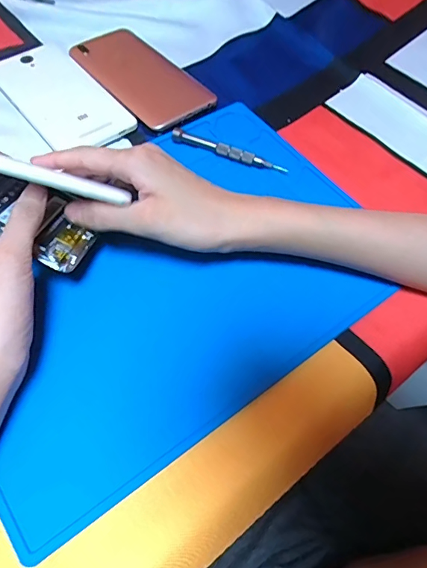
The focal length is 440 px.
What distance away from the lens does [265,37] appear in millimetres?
477

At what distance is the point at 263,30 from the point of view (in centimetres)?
48.3

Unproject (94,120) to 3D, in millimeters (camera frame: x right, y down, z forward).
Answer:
(-104, -144, 386)

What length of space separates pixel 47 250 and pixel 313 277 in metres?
0.187

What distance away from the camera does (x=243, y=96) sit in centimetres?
43.6

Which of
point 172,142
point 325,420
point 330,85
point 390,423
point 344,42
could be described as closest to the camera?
point 325,420

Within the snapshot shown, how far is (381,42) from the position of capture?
0.531m

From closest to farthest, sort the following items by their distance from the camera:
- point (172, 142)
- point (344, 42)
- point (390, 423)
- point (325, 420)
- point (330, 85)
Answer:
point (325, 420)
point (172, 142)
point (330, 85)
point (390, 423)
point (344, 42)

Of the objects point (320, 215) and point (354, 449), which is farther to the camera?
point (354, 449)

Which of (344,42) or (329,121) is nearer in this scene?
(329,121)

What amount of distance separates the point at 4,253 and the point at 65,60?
275 millimetres

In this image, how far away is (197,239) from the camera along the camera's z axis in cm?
28.4

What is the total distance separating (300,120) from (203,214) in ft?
0.637

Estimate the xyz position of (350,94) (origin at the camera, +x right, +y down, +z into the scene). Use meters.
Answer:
(0.135, -0.187, 0.434)

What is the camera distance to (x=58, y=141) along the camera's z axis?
0.376m

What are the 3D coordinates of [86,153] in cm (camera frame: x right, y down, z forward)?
(-8.5, -8.7, 29.2)

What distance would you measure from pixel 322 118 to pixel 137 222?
0.779 ft

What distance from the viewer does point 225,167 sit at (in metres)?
0.379

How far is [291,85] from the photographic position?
1.433ft

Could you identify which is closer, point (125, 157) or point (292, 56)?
point (125, 157)

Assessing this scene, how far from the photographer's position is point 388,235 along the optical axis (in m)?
0.291

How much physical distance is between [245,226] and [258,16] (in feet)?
1.076
